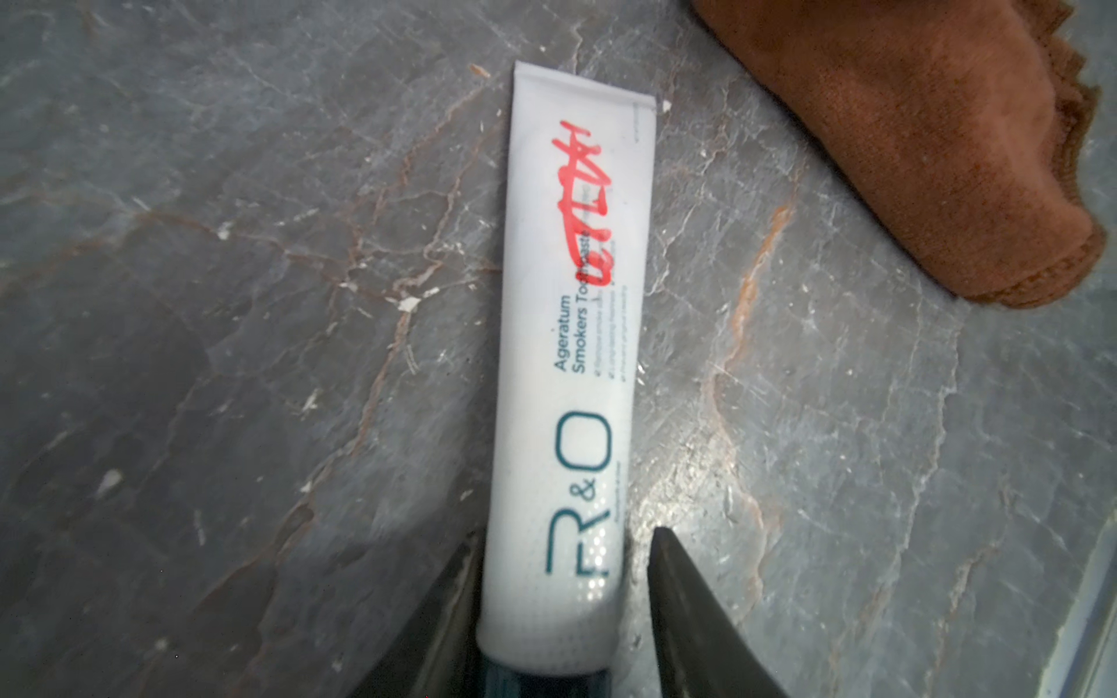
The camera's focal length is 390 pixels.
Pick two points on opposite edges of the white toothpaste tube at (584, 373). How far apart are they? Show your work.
True span ~ 3.3 cm
Edges: (499, 367), (635, 377)
Span in pixels = sqrt((635 - 499)**2 + (377 - 367)**2) = 136 px
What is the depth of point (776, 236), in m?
0.140
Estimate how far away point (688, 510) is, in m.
0.113
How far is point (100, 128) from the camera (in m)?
0.099
